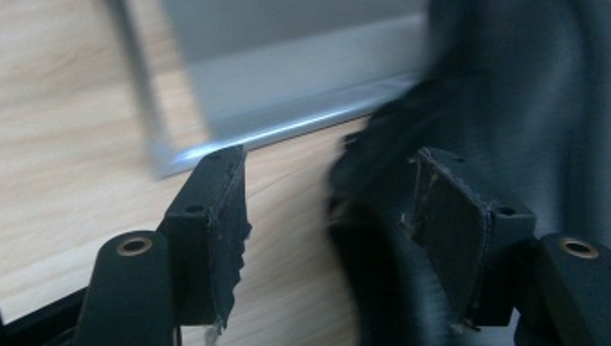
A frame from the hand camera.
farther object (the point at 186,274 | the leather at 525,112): leather at 525,112
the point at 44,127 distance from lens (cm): 23.3
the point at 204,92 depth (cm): 25.3
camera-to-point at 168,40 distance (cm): 28.0
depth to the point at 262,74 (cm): 26.5
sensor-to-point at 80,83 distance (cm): 25.5
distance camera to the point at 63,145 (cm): 22.7
